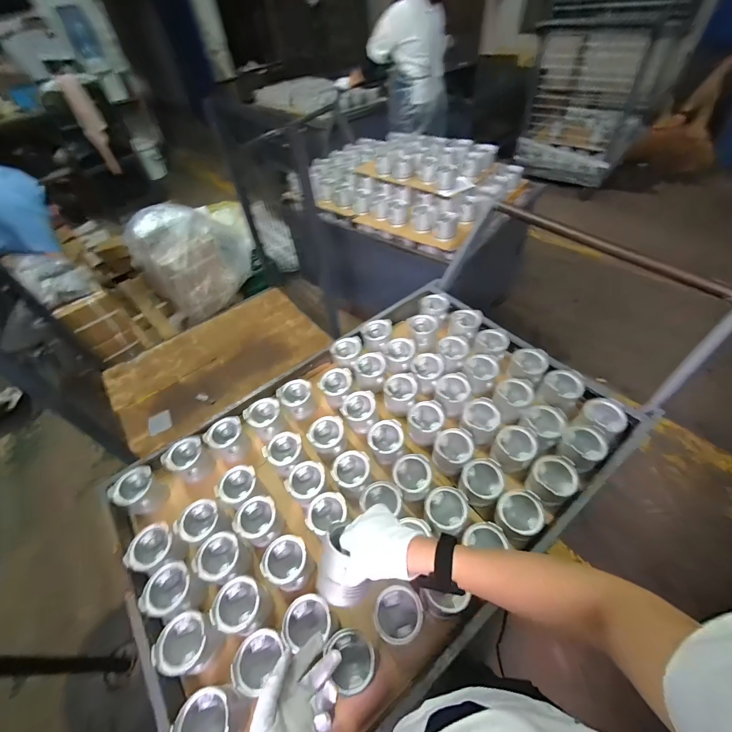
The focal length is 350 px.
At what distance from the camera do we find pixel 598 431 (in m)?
0.755

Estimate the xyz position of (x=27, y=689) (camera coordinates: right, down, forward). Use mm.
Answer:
(-1046, 1002, 1067)

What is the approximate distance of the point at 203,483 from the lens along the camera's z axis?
0.863 metres

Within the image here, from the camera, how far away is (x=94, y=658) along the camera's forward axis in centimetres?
97.7

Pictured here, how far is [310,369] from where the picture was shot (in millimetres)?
1032

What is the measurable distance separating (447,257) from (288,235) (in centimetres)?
100.2

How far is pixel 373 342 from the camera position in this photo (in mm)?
1018

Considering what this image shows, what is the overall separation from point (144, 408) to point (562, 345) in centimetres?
232.0

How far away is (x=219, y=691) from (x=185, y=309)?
1811mm

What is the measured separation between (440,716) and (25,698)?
4.785ft

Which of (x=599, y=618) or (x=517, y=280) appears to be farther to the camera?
(x=517, y=280)

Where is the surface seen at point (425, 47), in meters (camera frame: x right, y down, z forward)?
(0.332, -1.767, 1.912)

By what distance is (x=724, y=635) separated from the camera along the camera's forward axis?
0.208 meters

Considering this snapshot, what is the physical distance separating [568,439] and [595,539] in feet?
2.526

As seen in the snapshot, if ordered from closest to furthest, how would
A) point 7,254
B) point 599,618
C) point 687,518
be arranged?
point 599,618
point 687,518
point 7,254

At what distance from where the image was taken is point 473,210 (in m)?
1.375

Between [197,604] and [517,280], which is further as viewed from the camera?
[517,280]

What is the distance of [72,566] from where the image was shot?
1.396 meters

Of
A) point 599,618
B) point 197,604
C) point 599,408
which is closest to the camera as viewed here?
point 599,618

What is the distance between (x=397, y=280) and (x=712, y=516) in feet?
4.842

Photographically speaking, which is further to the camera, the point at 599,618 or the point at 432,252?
the point at 432,252

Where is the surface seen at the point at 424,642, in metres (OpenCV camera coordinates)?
(0.109, 0.512, 0.638)

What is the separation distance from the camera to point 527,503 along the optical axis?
699 mm
